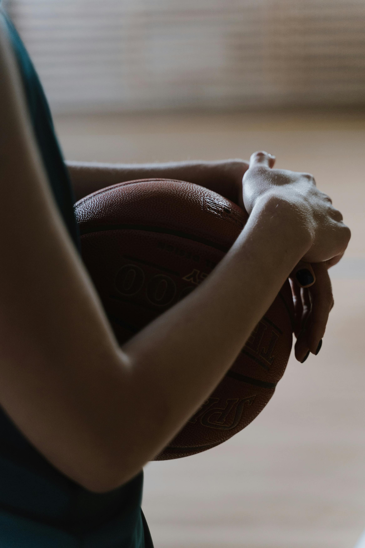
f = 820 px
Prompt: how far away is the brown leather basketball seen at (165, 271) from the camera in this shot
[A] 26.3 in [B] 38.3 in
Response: A

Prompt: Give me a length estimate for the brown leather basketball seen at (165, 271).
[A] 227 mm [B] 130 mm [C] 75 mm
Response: A

